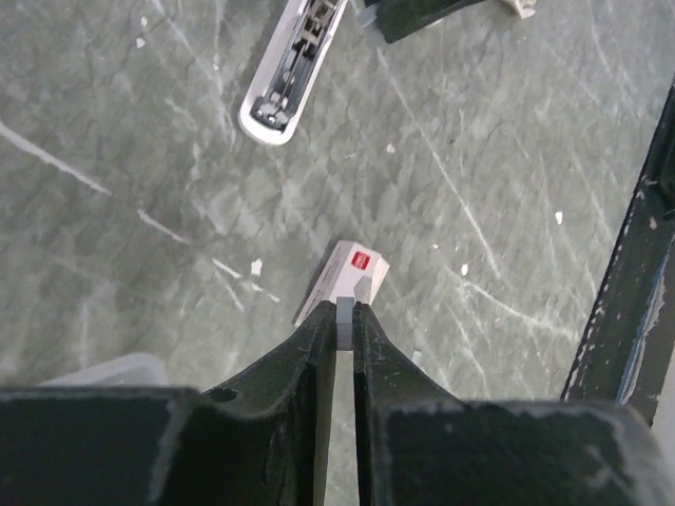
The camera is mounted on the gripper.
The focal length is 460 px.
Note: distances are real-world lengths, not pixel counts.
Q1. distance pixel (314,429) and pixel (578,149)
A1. About 36.5 cm.

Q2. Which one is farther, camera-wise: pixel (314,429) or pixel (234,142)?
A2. Pixel (234,142).

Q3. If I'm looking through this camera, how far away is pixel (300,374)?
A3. About 8.6 cm.

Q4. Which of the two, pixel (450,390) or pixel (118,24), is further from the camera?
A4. Pixel (450,390).

